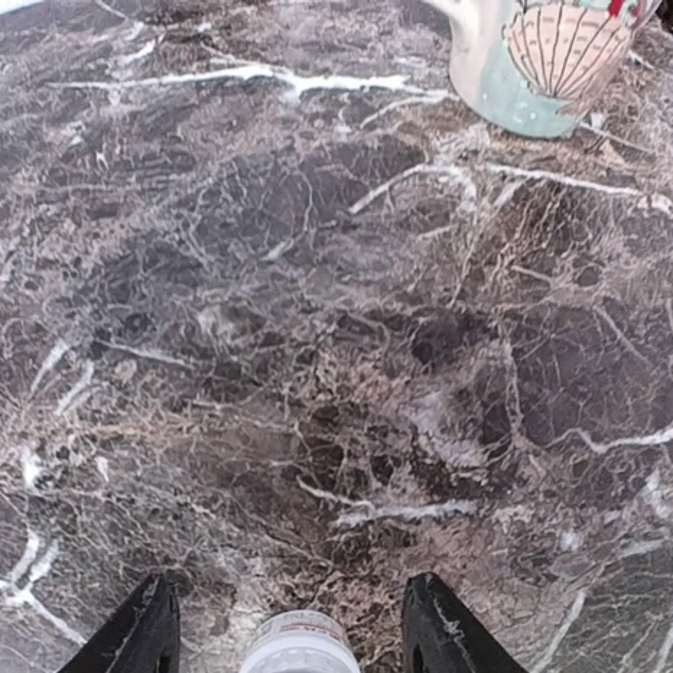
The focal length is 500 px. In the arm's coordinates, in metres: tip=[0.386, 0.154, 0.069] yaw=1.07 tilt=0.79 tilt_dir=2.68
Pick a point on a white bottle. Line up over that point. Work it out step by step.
White bottle: at (299, 653)
Going straight down, the gripper lands at: (297, 570)
Error right in the picture ≈ 0.002 m
Error up in the picture ≈ -0.016 m
Picture right, in the arm's axes = (cos(yaw), sin(yaw)) = (cos(1.07), sin(1.07)) = (0.480, 0.877)
Picture up, in the arm's axes = (-sin(yaw), cos(yaw)) = (-0.877, 0.480)
Move = error right × picture right + error up × picture up = 0.002 × (0.480, 0.877) + (-0.016) × (-0.877, 0.480) = (0.015, -0.006) m
Target = tip + move = (0.386, 0.154) + (0.015, -0.006) = (0.401, 0.148) m
Distance to move = √(0.015² + (-0.006)²) = 0.016 m
Lined up already (within 0.02 m)? 0.016 < 0.02, so yes
